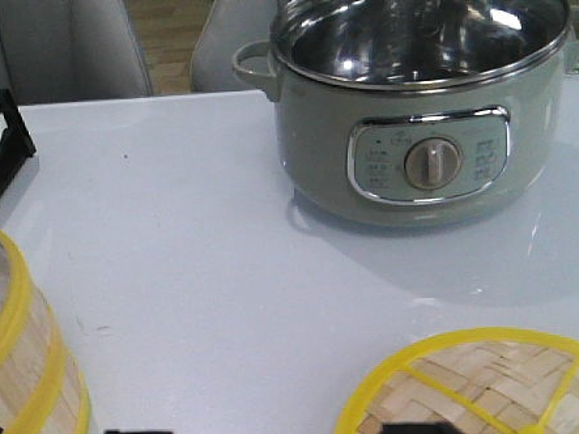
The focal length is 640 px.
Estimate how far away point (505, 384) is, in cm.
40.0
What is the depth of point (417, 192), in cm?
50.2
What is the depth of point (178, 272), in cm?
56.7
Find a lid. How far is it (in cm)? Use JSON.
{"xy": [320, 42], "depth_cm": 58.8}
